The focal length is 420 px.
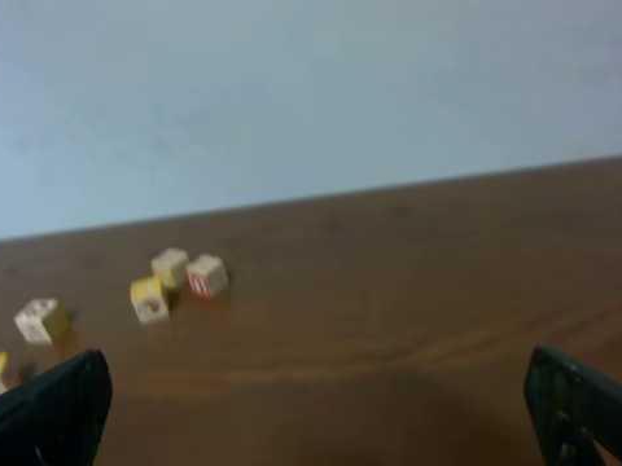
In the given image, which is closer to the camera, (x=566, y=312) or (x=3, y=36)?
(x=566, y=312)

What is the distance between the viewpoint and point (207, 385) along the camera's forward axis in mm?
344

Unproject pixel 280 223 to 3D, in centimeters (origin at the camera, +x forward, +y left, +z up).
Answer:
(57.7, 4.2, 1.3)

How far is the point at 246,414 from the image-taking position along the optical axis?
0.313 meters

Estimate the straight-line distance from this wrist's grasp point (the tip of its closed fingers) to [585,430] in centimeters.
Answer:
5.4

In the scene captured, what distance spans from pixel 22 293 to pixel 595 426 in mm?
595

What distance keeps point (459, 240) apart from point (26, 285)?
0.532 meters

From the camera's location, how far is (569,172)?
593mm

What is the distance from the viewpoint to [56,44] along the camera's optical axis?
52.3 centimetres

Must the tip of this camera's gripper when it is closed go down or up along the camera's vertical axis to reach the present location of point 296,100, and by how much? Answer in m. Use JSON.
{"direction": "up", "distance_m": 0.211}

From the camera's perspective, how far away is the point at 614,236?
0.445m

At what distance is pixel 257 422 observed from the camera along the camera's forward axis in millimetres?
306

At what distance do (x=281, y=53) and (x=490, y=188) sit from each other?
334mm

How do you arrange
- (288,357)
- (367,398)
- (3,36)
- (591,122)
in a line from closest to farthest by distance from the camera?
(367,398), (288,357), (3,36), (591,122)

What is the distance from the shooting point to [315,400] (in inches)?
12.45

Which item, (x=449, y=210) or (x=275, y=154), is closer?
(x=449, y=210)

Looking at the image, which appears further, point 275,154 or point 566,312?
point 275,154

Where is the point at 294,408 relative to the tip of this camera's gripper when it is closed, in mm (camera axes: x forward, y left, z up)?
(217, 12, -96)

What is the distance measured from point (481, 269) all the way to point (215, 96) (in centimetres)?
39.2

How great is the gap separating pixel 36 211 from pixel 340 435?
1.933 feet

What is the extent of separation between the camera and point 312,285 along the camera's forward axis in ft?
1.455

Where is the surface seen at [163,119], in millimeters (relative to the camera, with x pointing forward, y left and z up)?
(569, 200, 154)

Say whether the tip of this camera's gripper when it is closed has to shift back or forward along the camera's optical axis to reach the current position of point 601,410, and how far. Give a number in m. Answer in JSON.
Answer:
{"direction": "back", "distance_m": 0.023}

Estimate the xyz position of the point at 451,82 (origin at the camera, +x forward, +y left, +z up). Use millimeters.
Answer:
(549, -185, 198)

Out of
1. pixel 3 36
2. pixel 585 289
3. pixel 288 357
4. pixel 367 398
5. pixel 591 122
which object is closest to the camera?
pixel 367 398

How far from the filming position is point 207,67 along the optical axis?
536 mm

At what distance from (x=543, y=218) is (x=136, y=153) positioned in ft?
1.769
